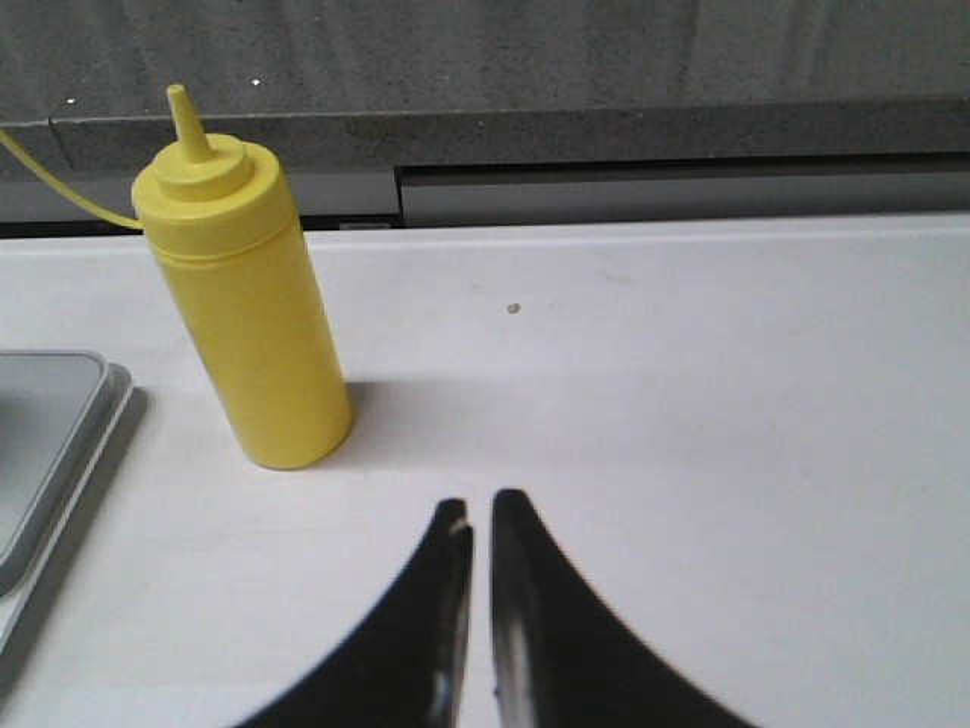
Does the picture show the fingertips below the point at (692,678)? no
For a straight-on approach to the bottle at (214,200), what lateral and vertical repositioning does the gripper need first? 4.3 inches to the left; 0.8 inches up
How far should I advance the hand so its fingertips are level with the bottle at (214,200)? 7.7 inches
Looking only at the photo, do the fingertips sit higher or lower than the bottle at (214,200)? lower
